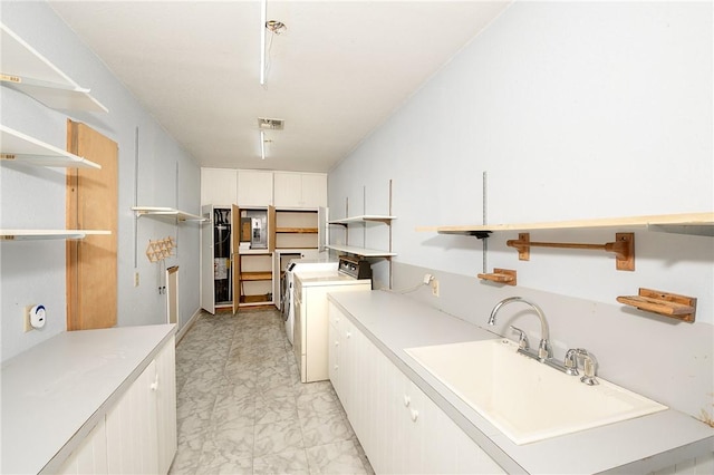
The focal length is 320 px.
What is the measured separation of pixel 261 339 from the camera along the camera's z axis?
13.5ft

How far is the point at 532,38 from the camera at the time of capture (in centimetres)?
145

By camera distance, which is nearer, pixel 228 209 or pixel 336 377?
pixel 336 377

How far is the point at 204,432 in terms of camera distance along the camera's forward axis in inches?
87.0

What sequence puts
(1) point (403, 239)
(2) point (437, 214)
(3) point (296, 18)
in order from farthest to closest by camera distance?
(1) point (403, 239)
(2) point (437, 214)
(3) point (296, 18)

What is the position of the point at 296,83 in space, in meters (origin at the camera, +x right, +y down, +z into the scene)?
(-0.46, -1.18, 2.41)

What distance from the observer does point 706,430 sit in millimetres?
853

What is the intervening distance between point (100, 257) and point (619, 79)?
110 inches

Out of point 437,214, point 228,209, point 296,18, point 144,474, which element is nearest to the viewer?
point 144,474

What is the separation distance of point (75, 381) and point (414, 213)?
7.12 ft

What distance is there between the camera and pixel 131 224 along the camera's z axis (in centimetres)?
250

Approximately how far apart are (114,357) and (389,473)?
1.38m

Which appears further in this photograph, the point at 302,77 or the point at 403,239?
the point at 403,239

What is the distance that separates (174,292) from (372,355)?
2995 millimetres

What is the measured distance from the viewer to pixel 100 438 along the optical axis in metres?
1.08

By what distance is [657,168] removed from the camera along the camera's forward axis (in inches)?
38.8

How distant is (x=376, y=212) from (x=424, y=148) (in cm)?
115

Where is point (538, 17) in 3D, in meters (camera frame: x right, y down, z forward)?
(0.82, -0.99, 1.42)

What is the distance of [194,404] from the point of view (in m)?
2.56

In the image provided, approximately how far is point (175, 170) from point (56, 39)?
7.62ft

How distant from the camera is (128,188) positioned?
2475 millimetres

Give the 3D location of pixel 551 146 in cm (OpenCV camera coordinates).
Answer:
(83, -39, 135)

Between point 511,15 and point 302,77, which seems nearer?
point 511,15
